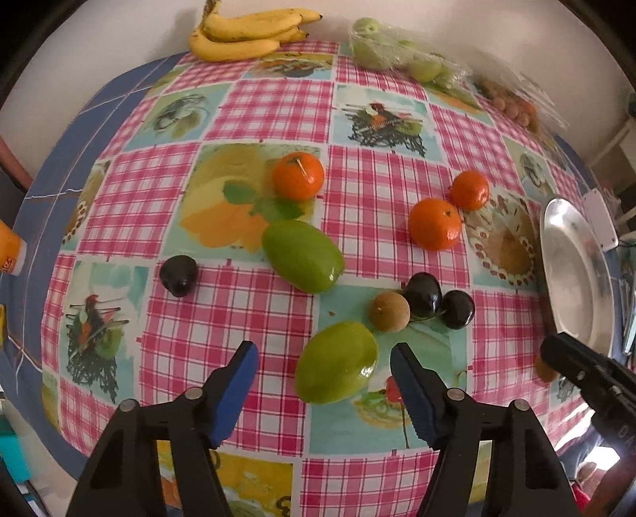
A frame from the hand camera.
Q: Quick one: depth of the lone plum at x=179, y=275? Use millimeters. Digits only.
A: 133
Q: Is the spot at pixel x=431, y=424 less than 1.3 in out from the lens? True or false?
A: False.
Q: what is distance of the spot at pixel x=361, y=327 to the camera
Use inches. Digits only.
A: 4.9
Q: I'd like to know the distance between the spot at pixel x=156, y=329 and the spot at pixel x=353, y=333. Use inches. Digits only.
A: 5.2
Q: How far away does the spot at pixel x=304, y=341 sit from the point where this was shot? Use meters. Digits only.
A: 0.148
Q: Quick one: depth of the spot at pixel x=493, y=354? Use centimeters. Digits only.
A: 15.3
